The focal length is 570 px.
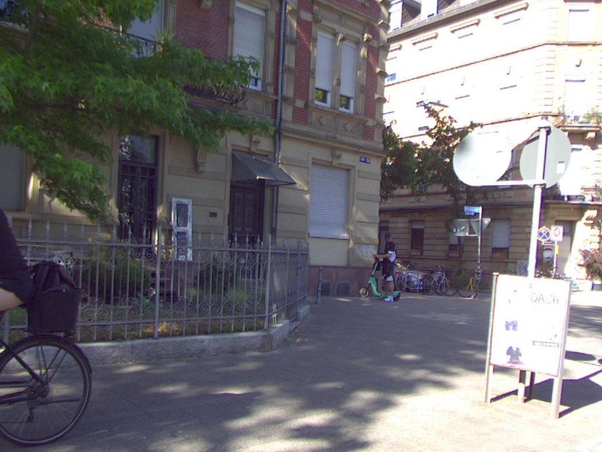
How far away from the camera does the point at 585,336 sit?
36.0 feet

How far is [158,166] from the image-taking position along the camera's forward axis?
12.8m

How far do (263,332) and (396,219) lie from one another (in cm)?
3238

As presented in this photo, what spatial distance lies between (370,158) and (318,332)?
372 inches

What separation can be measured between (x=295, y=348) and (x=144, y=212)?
652 cm

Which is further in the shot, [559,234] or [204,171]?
[559,234]

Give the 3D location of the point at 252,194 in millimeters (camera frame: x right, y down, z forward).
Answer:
(-1288, -794, 14797)

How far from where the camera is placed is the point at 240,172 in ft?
46.1

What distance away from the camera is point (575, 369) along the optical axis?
787cm

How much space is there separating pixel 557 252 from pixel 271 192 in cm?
2186

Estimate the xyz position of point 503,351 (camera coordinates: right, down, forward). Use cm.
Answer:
(199, 120, 581)

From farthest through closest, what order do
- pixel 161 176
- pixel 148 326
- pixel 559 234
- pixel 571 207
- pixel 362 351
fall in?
1. pixel 571 207
2. pixel 559 234
3. pixel 161 176
4. pixel 362 351
5. pixel 148 326

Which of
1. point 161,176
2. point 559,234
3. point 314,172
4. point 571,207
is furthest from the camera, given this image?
point 571,207

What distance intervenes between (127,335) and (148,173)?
7.25m

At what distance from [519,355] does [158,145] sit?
373 inches

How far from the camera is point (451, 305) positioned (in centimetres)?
1544

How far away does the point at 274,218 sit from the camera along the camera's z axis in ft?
49.3

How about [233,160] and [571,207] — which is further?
[571,207]

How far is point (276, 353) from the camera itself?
23.2 ft

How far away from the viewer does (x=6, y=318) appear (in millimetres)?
3499

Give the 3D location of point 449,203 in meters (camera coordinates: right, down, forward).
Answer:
(8.84, -1.25, 35.57)

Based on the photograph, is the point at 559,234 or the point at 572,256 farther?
the point at 572,256

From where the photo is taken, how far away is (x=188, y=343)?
640 cm
